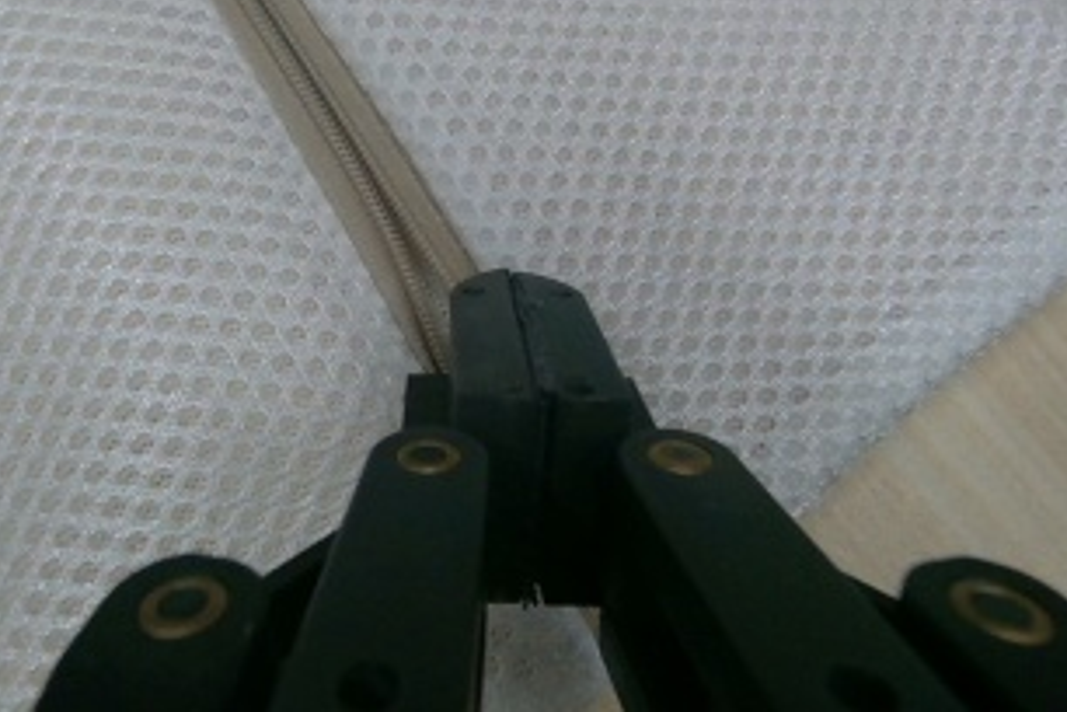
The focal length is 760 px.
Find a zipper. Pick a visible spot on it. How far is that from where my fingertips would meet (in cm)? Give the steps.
Where the fingertips would meet: pixel (505, 336), depth ≈ 11.2 cm
Zipper: pixel (301, 68), depth ≈ 12.1 cm
Ahead = object depth - fingertip depth = 12.1 - 11.2 = 0.9 cm
Right of the fingertips ≈ -3.2 cm
Down from the fingertips ≈ -4.2 cm
Straight-line distance = √(ahead² + right² + down²) = √(0.9² + (-3.2)² + (-4.2)²) = 5.4 cm
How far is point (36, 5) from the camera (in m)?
0.124
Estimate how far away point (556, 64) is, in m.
0.121
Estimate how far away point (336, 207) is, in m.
0.116
